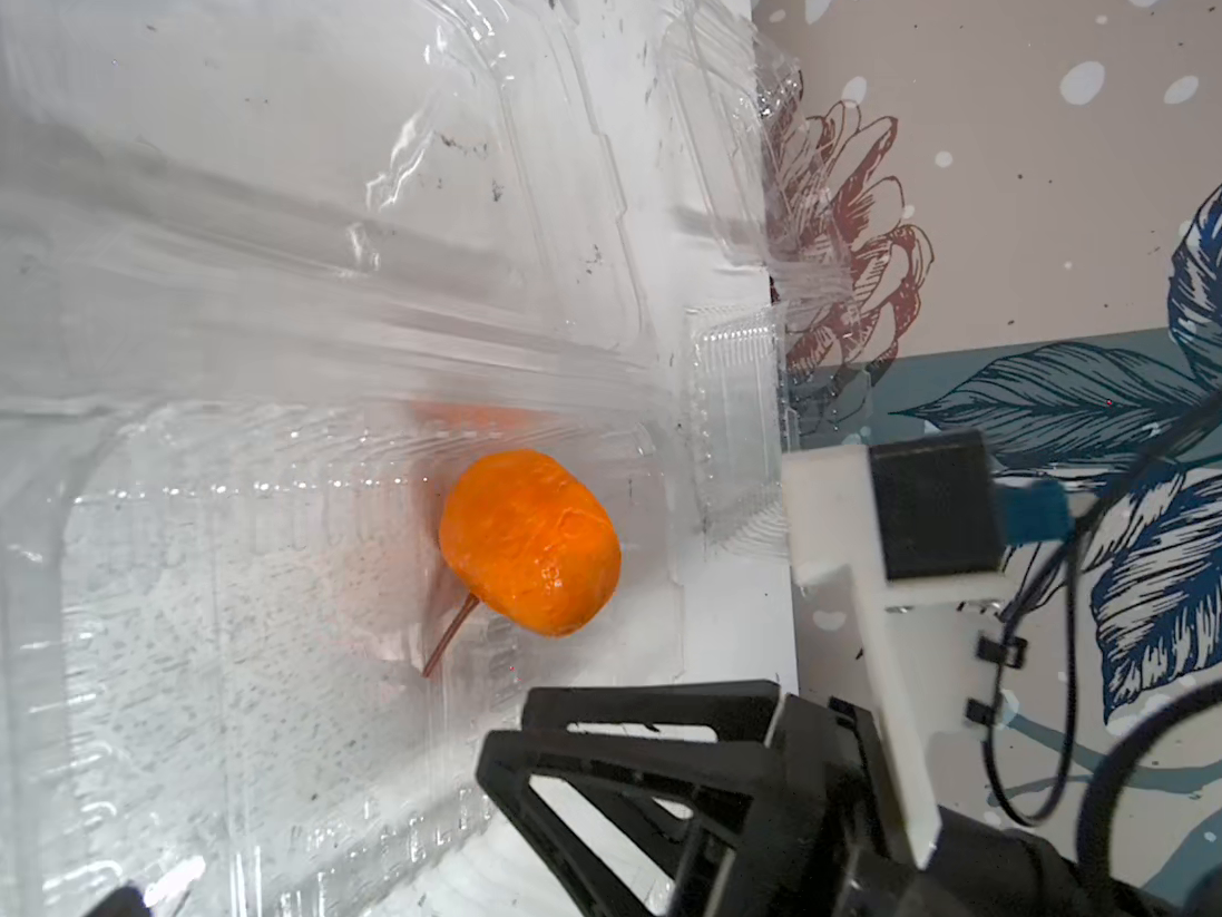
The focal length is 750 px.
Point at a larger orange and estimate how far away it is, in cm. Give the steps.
Location: (527, 527)
Opposite edges: (459, 480), (604, 604)
Size in the image = sqrt((604 - 459)^2 + (604 - 480)^2) = 191 px
True size: about 5.6 cm
Distance from the camera = focal length * true size / size in the image = 750 * 5.6 / 191 = 22.0 cm
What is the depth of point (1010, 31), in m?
0.505
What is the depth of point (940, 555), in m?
0.172
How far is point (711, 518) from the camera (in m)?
0.448
